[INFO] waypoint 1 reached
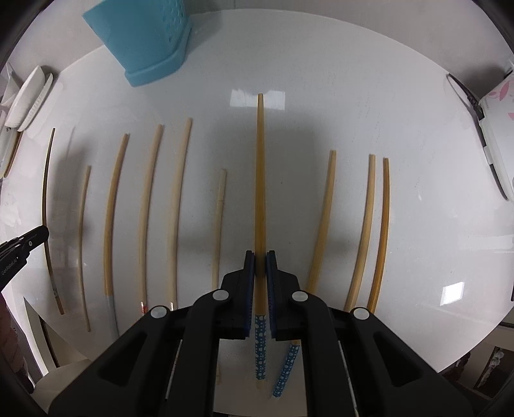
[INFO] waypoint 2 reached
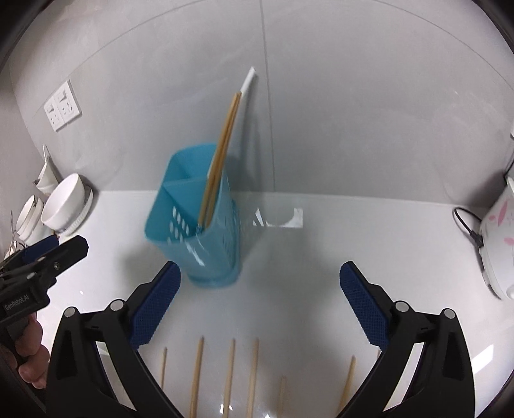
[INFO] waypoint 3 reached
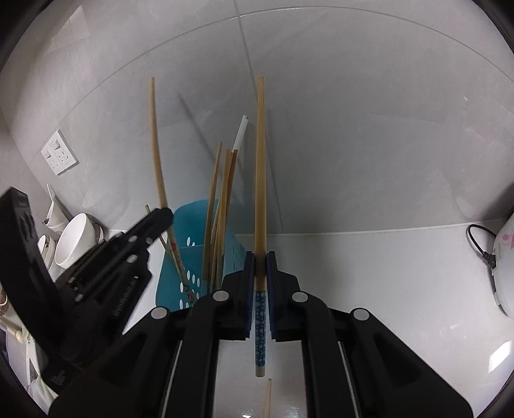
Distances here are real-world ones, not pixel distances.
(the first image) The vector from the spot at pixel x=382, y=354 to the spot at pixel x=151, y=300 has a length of 0.173 m.
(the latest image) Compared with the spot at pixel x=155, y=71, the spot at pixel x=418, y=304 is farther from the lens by 0.063 m.
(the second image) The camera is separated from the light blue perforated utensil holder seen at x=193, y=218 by 0.279 m.
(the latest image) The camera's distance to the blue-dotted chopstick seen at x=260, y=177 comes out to 0.134 m.
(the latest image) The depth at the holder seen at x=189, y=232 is 0.283 m.
